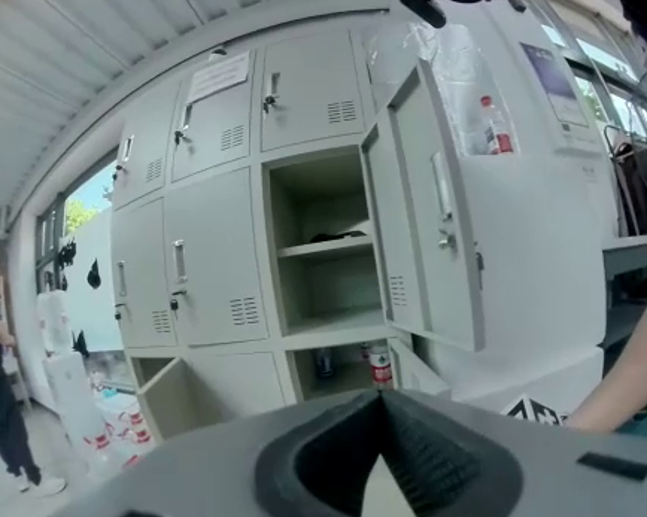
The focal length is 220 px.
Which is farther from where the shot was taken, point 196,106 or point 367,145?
point 196,106

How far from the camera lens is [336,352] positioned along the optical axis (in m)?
0.807

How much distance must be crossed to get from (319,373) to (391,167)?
676 millimetres

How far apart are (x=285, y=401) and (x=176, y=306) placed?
351 mm

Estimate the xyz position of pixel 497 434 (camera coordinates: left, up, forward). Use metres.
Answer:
(-0.053, -0.057, 0.045)

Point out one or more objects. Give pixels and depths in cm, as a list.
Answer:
- open door [436,222]: 28.2 cm

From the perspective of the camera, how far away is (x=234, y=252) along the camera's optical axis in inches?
21.05

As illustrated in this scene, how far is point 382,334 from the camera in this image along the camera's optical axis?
44.7 cm

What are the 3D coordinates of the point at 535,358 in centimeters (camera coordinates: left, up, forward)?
(-44.5, -21.1, 31.5)

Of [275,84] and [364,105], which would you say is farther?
[275,84]

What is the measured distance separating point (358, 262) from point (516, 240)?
1.892 ft

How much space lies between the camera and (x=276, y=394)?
1.609ft

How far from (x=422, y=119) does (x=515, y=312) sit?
0.400 m

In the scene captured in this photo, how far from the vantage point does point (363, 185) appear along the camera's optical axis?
0.763 m

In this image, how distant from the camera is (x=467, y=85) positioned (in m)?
0.520

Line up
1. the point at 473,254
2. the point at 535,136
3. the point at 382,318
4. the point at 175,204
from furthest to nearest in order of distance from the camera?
1. the point at 535,136
2. the point at 175,204
3. the point at 382,318
4. the point at 473,254

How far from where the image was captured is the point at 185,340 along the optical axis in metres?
0.553

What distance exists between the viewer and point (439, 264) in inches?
11.14
